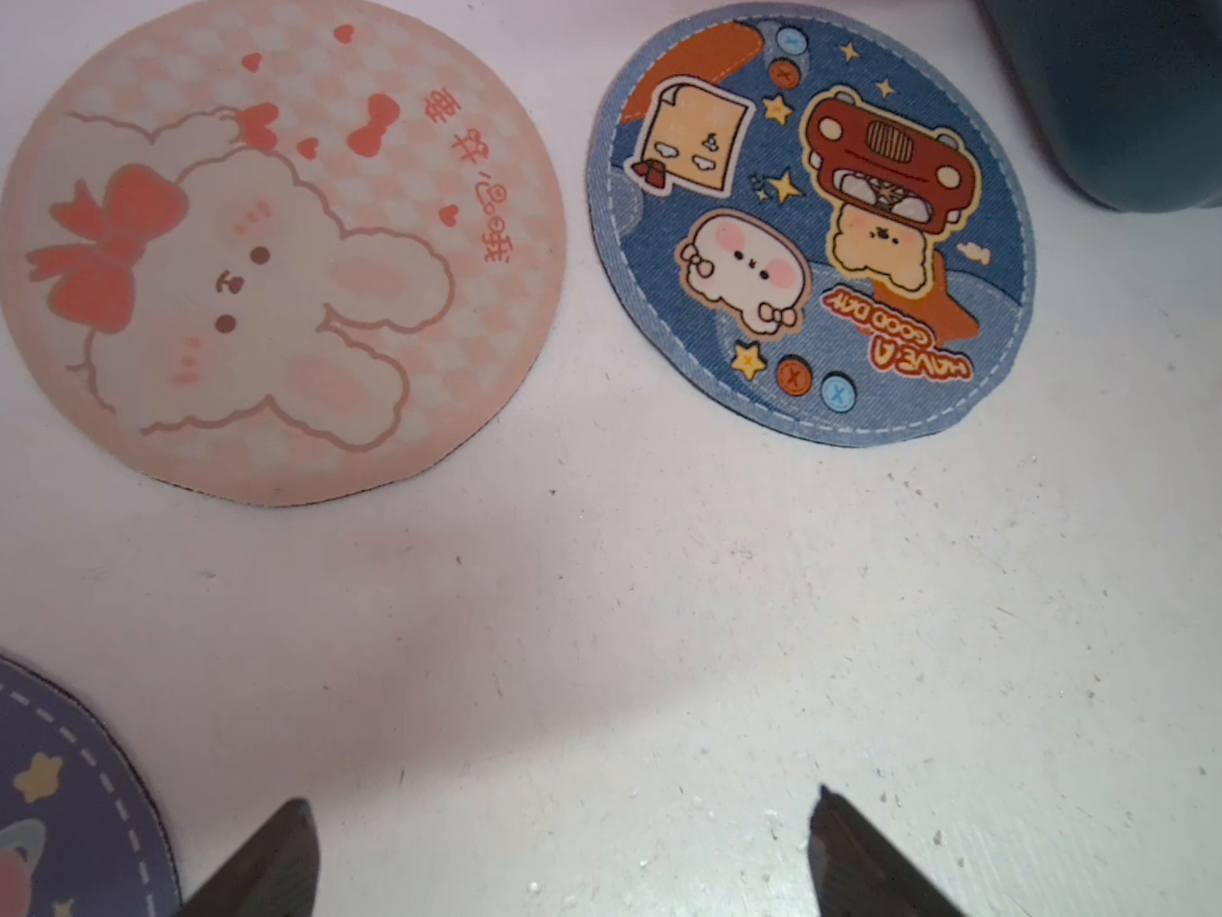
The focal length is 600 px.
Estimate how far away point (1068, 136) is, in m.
0.246
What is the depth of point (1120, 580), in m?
0.218
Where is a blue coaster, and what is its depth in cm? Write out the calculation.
Position in the image: (814, 234)
Edges: (639, 52), (984, 396)
Apparent size = sqrt((984 - 639)^2 + (396 - 52)^2) = 487 px
Real size: about 18.3 cm
Depth = focal length * real size / apparent size = 600 * 18.3 / 487 = 22.5 cm
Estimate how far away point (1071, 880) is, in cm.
19.0
